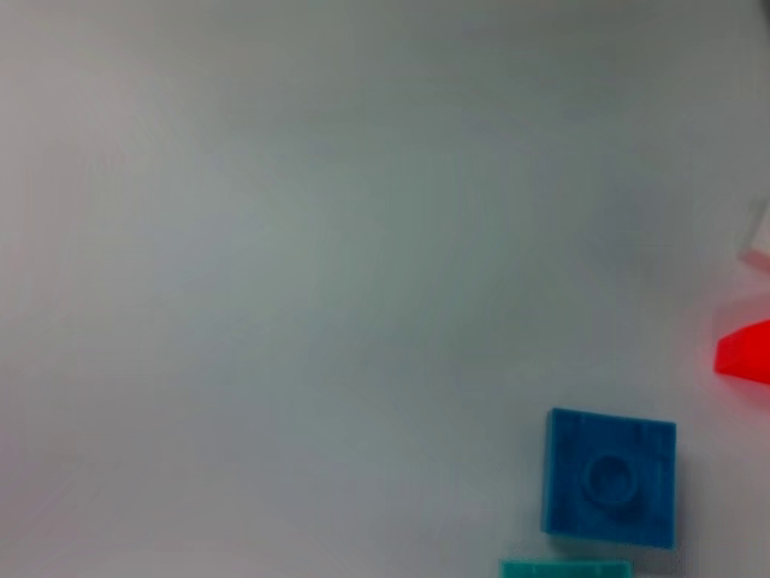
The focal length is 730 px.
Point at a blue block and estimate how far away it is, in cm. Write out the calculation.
Position in the image: (608, 476)
Edges: (544, 472), (675, 485)
Size in the image = √((675 − 544)² + (485 − 472)²) = 132 px
Real size ≈ 3.4 cm
Depth = focal length × real size ÷ size in the image = 730 × 3.4 ÷ 132 = 18.8 cm
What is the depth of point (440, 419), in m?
0.207
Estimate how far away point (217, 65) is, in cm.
23.7
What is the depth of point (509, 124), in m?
0.232
